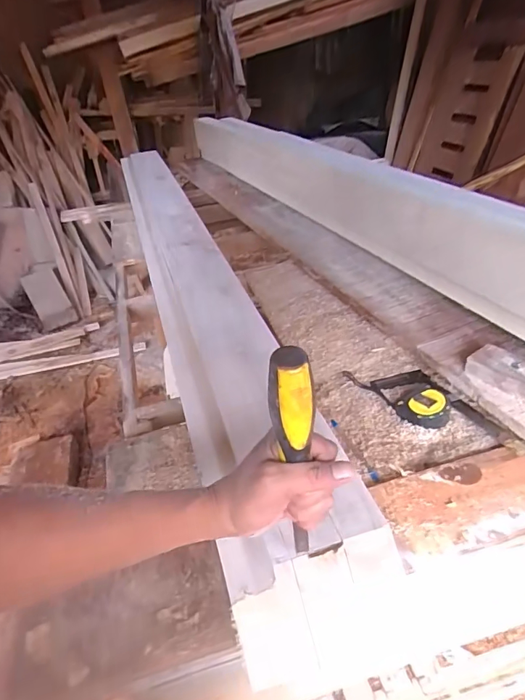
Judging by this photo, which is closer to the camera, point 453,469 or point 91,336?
point 453,469

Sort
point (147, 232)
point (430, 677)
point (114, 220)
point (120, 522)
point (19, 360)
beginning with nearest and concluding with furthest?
point (120, 522) < point (430, 677) < point (147, 232) < point (114, 220) < point (19, 360)

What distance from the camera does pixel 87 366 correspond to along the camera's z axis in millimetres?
2304

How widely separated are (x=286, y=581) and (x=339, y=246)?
0.87 meters

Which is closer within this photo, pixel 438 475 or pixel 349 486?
pixel 349 486

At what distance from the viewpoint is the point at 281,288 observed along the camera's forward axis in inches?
44.39

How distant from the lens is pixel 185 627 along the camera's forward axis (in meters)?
0.47

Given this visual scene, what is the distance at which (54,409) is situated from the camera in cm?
210.7

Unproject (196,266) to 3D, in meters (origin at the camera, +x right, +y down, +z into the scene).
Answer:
(-0.151, -0.193, 1.039)

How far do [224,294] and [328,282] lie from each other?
269 mm

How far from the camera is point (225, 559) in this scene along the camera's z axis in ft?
1.48

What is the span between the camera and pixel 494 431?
650mm

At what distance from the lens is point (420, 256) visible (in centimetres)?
89.2

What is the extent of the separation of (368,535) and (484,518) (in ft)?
0.57

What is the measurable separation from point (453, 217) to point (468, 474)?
424mm

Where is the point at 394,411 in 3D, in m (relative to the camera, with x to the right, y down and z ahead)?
(0.210, 0.097, 0.718)

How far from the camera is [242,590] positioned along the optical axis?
430mm

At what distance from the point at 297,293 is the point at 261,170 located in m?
0.73

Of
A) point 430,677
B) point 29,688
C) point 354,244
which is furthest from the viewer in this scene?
point 354,244

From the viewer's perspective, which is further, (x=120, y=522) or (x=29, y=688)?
(x=29, y=688)

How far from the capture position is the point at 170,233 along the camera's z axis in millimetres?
1228

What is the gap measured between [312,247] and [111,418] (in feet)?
4.01

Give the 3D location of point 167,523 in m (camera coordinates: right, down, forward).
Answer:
(-0.073, 0.133, 0.346)
